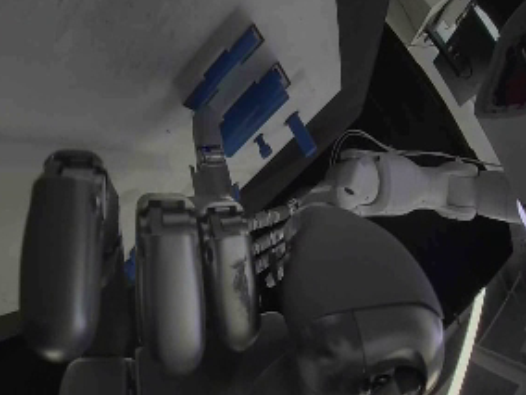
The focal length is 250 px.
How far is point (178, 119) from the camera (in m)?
0.178
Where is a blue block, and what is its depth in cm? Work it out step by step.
Location: (250, 38)
Edge pixels: (188, 106), (259, 30)
Span in pixels = √((259 - 188)² + (106 - 30)²) = 104 px
Real span ≈ 6.0 cm
Distance from the camera = focal length × real span / span in pixels = 250 × 6.0 / 104 = 14.4 cm
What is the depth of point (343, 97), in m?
0.456
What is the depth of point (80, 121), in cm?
11.4
